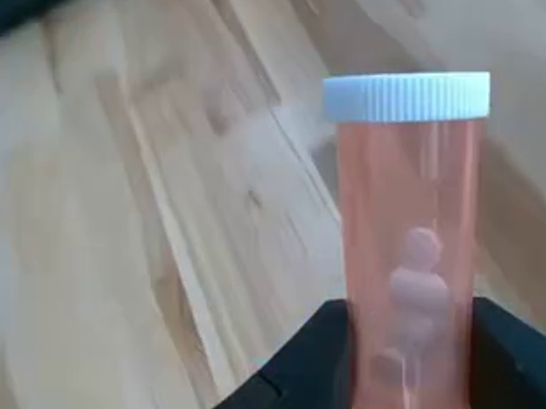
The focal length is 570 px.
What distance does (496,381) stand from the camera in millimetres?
77

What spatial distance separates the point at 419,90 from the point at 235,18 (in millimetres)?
315

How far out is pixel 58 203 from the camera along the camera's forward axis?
1.160 feet

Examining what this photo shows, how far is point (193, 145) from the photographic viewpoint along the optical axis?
0.338 m

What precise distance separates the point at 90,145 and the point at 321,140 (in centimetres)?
14.8

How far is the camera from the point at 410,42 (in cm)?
31.7

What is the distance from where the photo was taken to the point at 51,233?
344mm

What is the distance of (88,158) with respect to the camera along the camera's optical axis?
0.362m

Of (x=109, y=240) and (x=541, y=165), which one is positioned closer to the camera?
(x=541, y=165)

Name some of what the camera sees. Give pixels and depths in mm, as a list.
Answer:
- pink medicine bottle (403, 261): 88 mm

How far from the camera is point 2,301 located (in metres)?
0.334

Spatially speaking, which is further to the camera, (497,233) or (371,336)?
(497,233)

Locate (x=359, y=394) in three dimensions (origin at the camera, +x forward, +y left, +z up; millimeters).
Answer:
(94, -15, -32)

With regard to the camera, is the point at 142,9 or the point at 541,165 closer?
the point at 541,165

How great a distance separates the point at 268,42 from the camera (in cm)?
35.5

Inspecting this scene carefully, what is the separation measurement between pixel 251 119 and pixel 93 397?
16.7cm

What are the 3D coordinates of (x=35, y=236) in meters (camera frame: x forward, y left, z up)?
(0.348, 0.134, -0.019)

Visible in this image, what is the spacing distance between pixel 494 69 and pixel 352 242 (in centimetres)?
23.4
